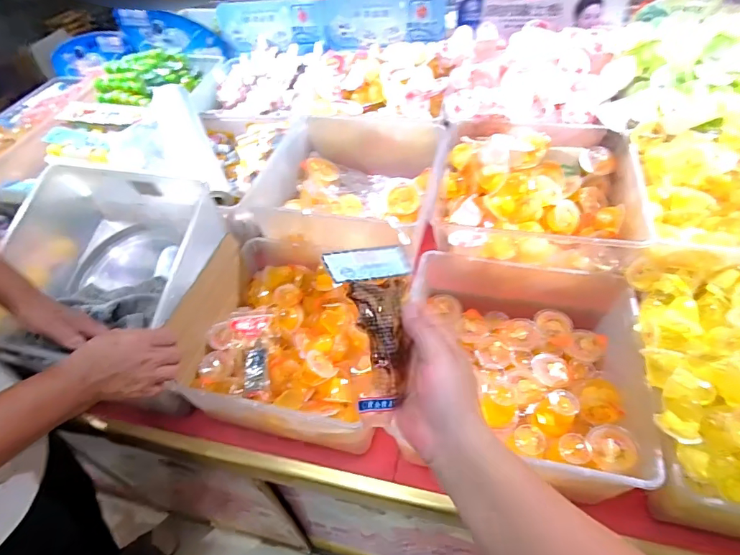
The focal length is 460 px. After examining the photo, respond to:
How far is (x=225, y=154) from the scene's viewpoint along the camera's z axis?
0.94 metres

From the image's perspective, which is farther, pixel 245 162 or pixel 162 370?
pixel 245 162

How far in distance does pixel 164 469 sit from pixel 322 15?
1185 mm

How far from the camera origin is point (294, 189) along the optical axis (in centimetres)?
90.2

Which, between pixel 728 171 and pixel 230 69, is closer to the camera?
pixel 728 171

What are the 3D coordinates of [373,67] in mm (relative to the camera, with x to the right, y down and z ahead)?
(7, -463, 997)

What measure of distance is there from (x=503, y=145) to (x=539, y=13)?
37.3 cm

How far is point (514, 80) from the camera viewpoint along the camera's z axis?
2.926ft

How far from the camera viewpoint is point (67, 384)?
0.51 meters

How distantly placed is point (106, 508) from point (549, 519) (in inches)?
51.28

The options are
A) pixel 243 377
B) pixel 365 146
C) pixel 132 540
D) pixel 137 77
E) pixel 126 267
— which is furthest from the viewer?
pixel 132 540

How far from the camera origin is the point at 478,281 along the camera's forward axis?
0.74 m

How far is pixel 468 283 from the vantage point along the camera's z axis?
2.426ft

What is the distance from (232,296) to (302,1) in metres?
0.72

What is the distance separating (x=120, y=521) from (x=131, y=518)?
28 millimetres

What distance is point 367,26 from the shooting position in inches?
40.68

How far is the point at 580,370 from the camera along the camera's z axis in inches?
26.56

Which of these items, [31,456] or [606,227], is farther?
[606,227]

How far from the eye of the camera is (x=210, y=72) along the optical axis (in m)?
1.12

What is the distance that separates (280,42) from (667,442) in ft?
3.59

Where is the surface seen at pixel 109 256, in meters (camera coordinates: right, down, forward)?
(-0.463, -0.037, 0.805)

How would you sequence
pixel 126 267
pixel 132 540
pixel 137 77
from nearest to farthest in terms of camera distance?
1. pixel 126 267
2. pixel 137 77
3. pixel 132 540

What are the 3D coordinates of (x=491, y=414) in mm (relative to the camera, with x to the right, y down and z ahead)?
(159, 180, 609)
